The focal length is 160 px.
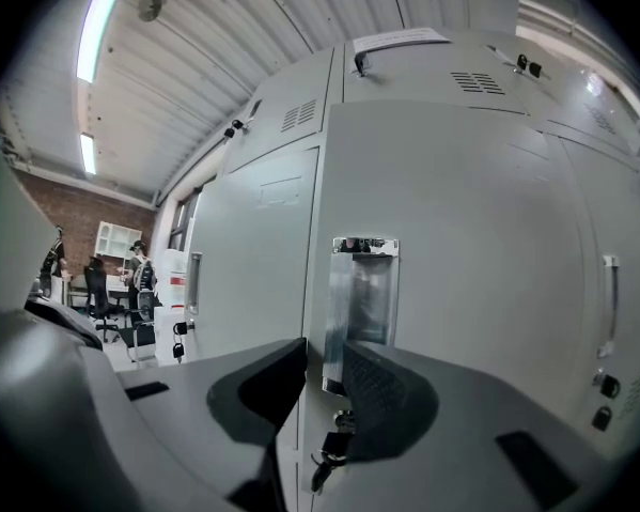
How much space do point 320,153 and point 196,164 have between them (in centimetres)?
260.9

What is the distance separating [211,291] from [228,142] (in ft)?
1.24

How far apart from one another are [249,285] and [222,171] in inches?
11.83

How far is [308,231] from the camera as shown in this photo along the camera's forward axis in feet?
0.57

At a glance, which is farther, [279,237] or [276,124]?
[276,124]

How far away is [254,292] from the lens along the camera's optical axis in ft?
0.63

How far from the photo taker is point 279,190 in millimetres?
204

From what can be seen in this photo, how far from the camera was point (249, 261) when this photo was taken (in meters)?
0.20

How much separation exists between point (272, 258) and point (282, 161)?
0.467 feet

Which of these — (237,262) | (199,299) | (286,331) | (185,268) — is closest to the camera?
(286,331)

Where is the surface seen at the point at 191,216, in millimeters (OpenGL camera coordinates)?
(-2051, 639, -2181)

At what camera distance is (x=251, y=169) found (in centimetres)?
24.4

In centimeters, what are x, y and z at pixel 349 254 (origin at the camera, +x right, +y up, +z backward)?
(2.0, 0.1, -10.7)

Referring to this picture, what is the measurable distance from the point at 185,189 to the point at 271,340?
3315mm

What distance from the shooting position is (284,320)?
16.9cm

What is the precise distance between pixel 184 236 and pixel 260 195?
2.85m

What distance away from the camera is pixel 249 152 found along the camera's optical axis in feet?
0.91

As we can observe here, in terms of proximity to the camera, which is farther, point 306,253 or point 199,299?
point 199,299

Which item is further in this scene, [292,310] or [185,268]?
[185,268]

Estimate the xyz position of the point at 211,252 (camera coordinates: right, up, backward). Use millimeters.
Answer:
(-180, 6, -239)

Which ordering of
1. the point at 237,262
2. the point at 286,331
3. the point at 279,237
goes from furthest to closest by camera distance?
the point at 237,262
the point at 279,237
the point at 286,331

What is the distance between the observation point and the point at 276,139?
244 mm

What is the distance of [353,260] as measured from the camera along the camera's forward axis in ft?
0.35
